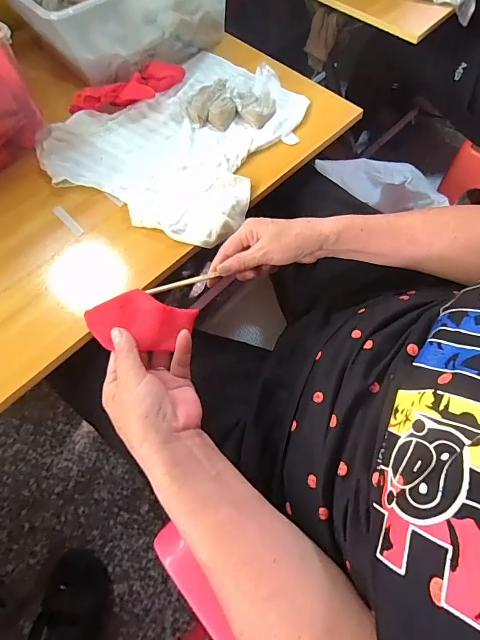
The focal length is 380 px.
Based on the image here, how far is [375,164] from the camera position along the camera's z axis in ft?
2.515

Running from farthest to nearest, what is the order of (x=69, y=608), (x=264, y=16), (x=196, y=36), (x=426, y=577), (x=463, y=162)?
(x=264, y=16) → (x=69, y=608) → (x=463, y=162) → (x=196, y=36) → (x=426, y=577)

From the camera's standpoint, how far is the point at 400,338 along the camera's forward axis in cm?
31.9

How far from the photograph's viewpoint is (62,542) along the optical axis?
0.852 m

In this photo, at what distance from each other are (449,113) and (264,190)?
1.556 feet

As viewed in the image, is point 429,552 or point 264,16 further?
point 264,16

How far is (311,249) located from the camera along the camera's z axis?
0.400 m

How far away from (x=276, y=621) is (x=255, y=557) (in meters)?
0.036

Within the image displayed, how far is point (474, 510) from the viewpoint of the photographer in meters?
0.178

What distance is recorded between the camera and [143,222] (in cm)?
46.6

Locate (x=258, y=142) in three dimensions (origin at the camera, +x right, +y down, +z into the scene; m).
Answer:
(0.027, -0.255, 0.489)

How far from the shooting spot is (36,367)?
0.429 meters

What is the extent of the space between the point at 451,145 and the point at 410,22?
633 millimetres

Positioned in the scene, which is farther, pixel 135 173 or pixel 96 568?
pixel 96 568

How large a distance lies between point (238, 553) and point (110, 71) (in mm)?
602

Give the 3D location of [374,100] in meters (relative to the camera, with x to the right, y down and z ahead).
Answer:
(0.439, -0.732, 1.067)

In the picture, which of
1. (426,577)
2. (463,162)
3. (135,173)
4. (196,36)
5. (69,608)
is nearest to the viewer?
(426,577)

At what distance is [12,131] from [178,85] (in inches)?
9.46

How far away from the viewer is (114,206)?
480 mm

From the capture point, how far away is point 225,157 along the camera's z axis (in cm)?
48.4

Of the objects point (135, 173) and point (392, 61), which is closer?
point (135, 173)

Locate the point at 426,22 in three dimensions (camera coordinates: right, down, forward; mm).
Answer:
(310, -501, 503)

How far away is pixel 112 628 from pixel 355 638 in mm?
651
